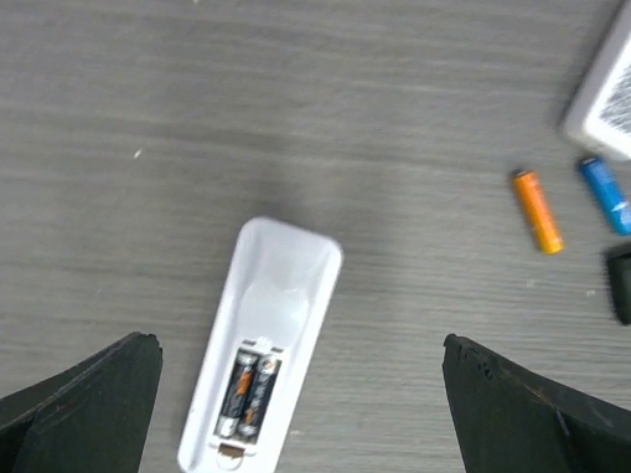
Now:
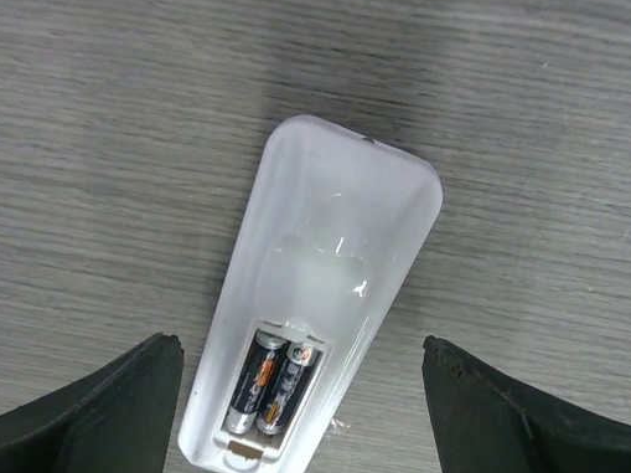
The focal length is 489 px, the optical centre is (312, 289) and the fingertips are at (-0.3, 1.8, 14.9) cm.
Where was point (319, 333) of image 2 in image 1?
[279, 344]
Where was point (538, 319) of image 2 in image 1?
[413, 332]
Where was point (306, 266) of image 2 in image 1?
[267, 303]
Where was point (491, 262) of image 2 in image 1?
[376, 297]
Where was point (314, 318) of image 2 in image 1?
[274, 337]
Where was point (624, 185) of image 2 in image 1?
[439, 244]
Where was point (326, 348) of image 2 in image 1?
[284, 357]
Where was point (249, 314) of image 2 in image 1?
[233, 338]
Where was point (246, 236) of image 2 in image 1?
[227, 288]
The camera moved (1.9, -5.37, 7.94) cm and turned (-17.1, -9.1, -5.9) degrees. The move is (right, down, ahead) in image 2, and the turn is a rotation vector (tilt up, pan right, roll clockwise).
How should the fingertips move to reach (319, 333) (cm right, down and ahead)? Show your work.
Match in image 1: (279, 344)
Lens distortion: small
Corrected for the turn = (279, 344) rotated by (17.1, 9.1, 5.9) degrees = (359, 197)
Disparity in y = 197 - 333 = -136 px
Pixels from centre = 197 - 289 = -92 px
Depth = (focal length · move down - pixels from centre · move ahead) / disparity = (489 · (-5.37) - (-92) · 7.94) / (-136) = (-2625.93 - (-730.48)) / (-136) = -1895.45 / (-136) = 13.9 cm
Right of the camera = (x - centre x) · depth / focal length = (319 - 312) · 13.9 / 489 = 0.2 cm
Down from the camera = (y - centre y) · depth / focal length = (333 - 289) · 13.9 / 489 = 1.3 cm
Offset = (right, down, depth) - fingertips = (0.2, 1.3, 13.9) - (-0.3, 1.8, 14.9) = (0.5, -0.5, -1.0) cm
Between the fingers? maybe
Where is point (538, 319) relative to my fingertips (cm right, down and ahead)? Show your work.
Match in image 1: (413, 332)
Lens distortion: small
Corrected for the turn = (413, 332) rotated by (17.1, 9.1, 5.9) degrees = (503, 198)
Disparity in y = 198 - 319 = -121 px
Pixels from centre = 198 - 289 = -91 px
Depth = (focal length · move down - pixels from centre · move ahead) / disparity = (489 · (-5.37) - (-91) · 7.94) / (-121) = (-2625.93 - (-722.54)) / (-121) = -1903.39 / (-121) = 15.7 cm
Right of the camera = (x - centre x) · depth / focal length = (538 - 312) · 15.7 / 489 = 7.3 cm
Down from the camera = (y - centre y) · depth / focal length = (319 - 289) · 15.7 / 489 = 1.0 cm
Offset = (right, down, depth) - fingertips = (7.3, 1.0, 15.7) - (-0.3, 1.8, 14.9) = (7.6, -0.8, 0.8) cm
Between the fingers? no
